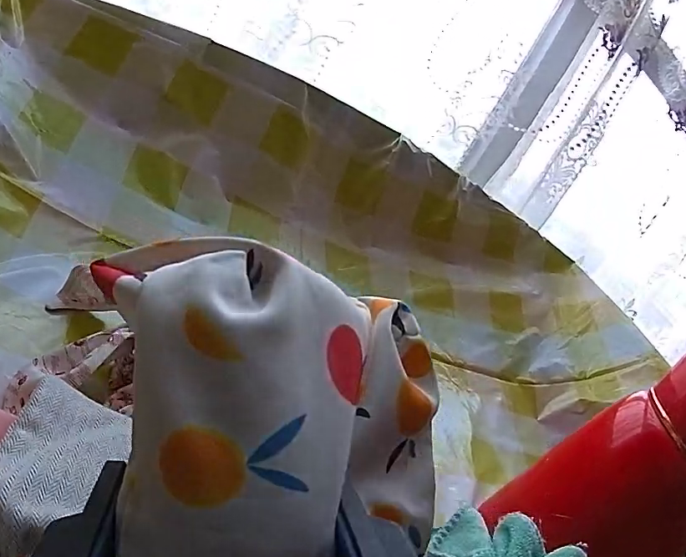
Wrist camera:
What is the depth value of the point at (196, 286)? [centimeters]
Around 8.8 centimeters.
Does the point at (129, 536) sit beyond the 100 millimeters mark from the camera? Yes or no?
No.
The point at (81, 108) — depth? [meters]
Depth: 0.421 meters.
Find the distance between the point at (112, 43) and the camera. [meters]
Approximately 0.444 meters.
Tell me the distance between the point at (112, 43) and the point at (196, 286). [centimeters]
About 47.4 centimeters, straight-line.
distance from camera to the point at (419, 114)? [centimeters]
I'd say 71.7 centimeters.
